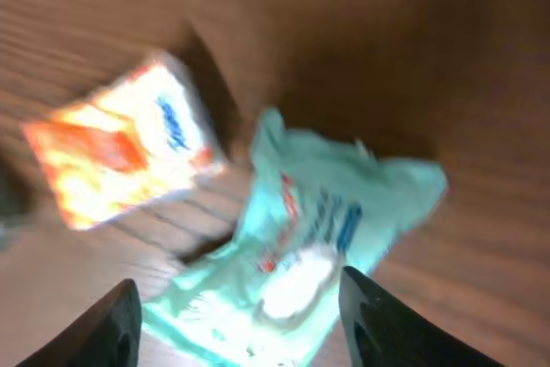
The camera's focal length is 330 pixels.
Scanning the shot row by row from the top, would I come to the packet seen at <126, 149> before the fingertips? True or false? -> true
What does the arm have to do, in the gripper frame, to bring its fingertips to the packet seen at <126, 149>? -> left: 4.2 cm, up: 2.7 cm, forward: 5.6 cm
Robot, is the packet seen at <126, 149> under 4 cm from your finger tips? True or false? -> false
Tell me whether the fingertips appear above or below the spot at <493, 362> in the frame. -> above
